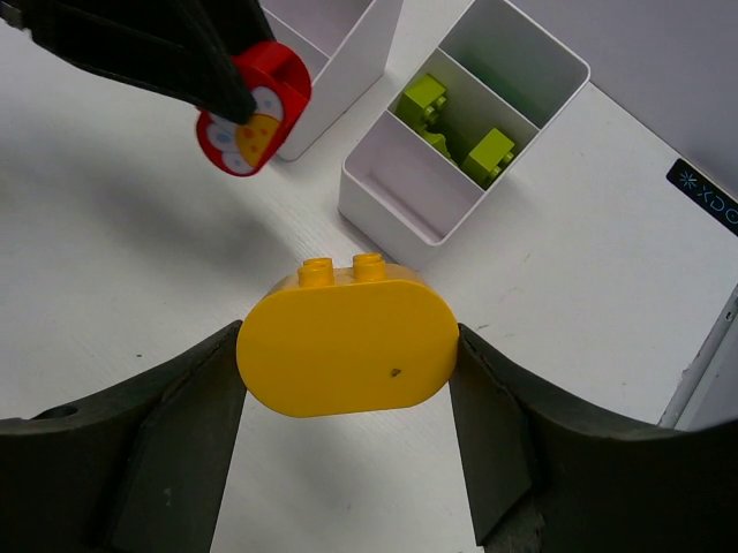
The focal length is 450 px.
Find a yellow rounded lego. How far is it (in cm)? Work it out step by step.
Pixel: (358, 339)
Edge pixels: (237, 345), (455, 323)
Size in pixels = sqrt((455 - 237)^2 + (345 - 323)^2) = 219 px
Actual size ≈ 6.1 cm
Distance = focal length * actual size / size in pixels = 450 * 6.1 / 219 = 12.5 cm
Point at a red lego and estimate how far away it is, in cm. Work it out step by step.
Pixel: (275, 74)
Edge pixels: (217, 167), (290, 49)
Size in pixels = sqrt((290 - 217)^2 + (167 - 49)^2) = 139 px
Actual size ≈ 6.9 cm
Distance = focal length * actual size / size in pixels = 450 * 6.9 / 139 = 22.3 cm
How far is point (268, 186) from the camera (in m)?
0.389
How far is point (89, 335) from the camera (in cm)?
33.5
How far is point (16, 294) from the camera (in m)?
0.336
